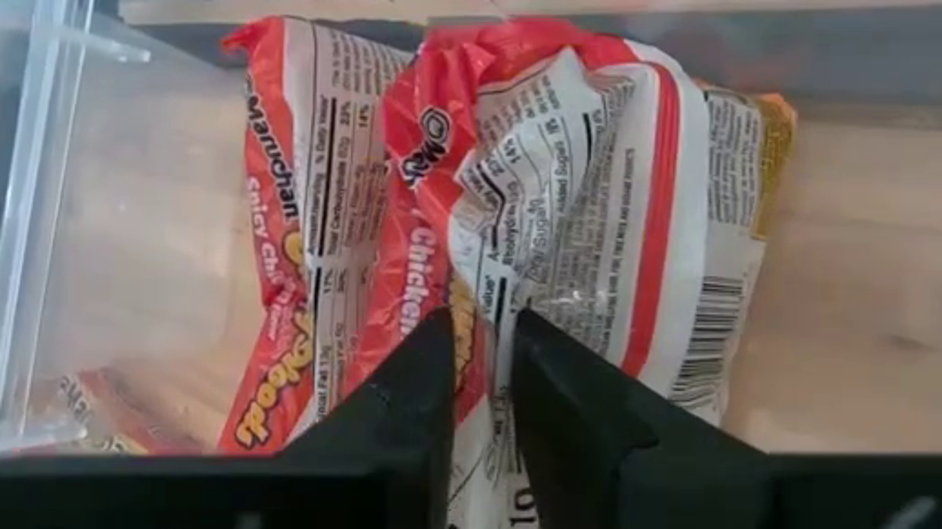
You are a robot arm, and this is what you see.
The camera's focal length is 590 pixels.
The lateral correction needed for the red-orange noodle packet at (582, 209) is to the right.
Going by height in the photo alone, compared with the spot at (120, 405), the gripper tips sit higher.
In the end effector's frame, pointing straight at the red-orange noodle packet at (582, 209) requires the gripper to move up.
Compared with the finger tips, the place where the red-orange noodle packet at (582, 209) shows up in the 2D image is higher.
